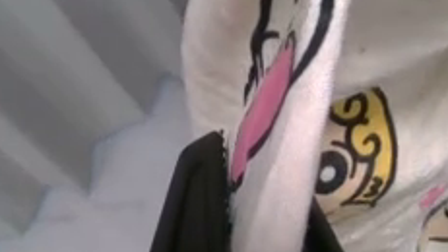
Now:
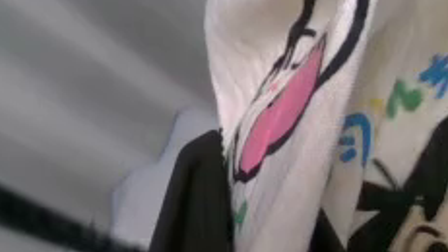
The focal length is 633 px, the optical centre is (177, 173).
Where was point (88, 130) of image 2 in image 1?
out of view
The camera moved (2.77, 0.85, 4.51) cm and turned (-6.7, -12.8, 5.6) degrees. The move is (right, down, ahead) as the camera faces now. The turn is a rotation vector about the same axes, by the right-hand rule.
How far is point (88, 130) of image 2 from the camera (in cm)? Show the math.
Match in image 1: out of view, so can't triangulate
Depth ≈ 144.6 cm
